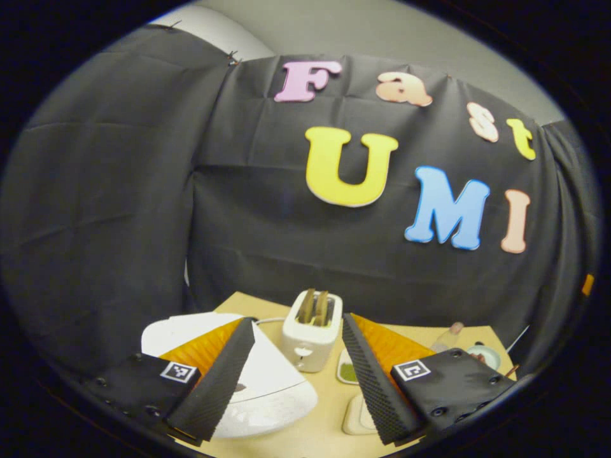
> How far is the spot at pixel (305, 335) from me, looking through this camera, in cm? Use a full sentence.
Along the camera's viewing axis, the spot at pixel (305, 335) is 40.5 cm out.
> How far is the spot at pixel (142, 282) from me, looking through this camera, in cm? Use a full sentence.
Along the camera's viewing axis, the spot at pixel (142, 282) is 62.4 cm out.
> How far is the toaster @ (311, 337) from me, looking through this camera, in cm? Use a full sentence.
Along the camera's viewing axis, the toaster @ (311, 337) is 40.1 cm out.
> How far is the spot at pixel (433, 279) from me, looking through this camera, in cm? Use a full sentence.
Along the camera's viewing axis, the spot at pixel (433, 279) is 68.8 cm out.
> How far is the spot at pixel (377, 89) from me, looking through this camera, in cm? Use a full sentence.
Along the camera's viewing axis, the spot at pixel (377, 89) is 64.3 cm out.
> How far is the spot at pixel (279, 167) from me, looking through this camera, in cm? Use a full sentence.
Along the camera's viewing axis, the spot at pixel (279, 167) is 78.1 cm out.
